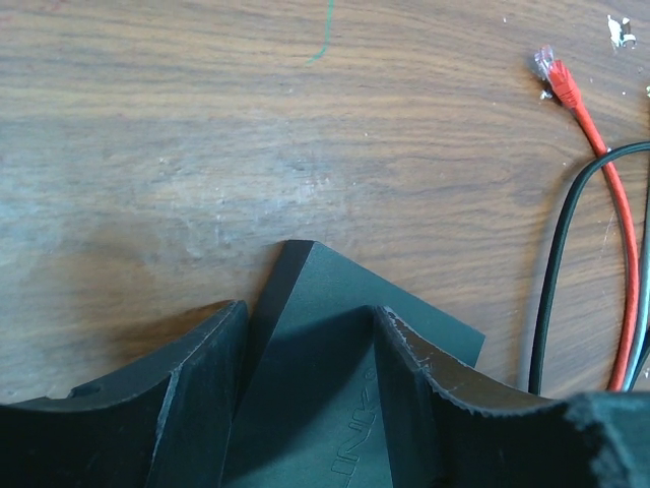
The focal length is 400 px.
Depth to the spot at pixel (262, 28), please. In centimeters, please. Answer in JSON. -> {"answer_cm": 15.3}
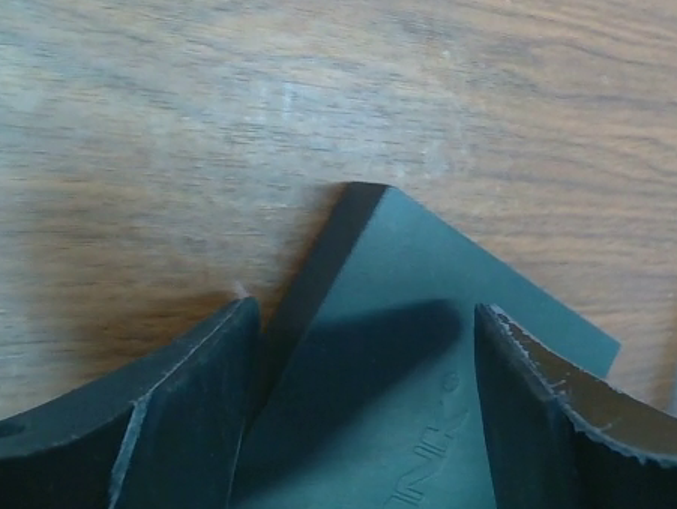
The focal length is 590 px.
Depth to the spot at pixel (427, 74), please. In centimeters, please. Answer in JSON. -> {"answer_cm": 17.0}
